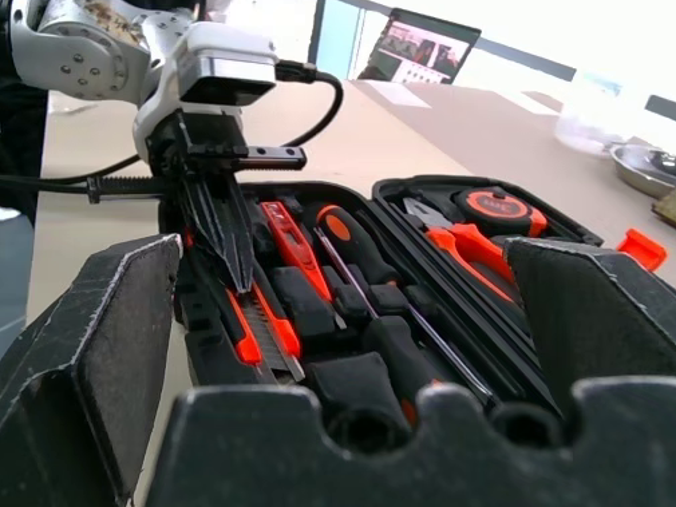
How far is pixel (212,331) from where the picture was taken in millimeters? about 229 millimeters
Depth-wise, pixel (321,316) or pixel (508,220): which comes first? pixel (321,316)
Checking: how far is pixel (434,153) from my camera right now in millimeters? about 578 millimeters
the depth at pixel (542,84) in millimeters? about 1072 millimeters
